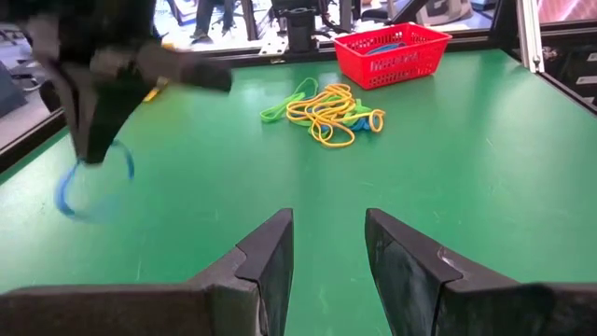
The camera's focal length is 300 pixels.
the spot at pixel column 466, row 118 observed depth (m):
0.371
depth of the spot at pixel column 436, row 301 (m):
0.060
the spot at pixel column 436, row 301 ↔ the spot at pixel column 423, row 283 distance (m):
0.005
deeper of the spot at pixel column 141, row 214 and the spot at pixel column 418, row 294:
spot at pixel column 141, row 214
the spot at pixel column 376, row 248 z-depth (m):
0.092
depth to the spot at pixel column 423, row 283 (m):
0.065
